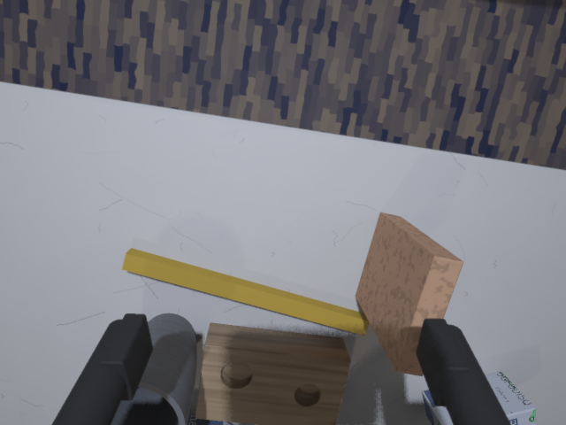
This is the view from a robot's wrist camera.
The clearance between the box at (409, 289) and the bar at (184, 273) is 0.4 inches.
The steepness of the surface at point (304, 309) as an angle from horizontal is 0°.
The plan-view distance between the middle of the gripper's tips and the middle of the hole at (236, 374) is 3.0 inches.
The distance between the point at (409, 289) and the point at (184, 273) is 5.0 inches.
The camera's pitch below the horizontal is 76°.
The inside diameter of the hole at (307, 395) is 0.6 inches.
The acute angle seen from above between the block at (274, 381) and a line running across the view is 9°.
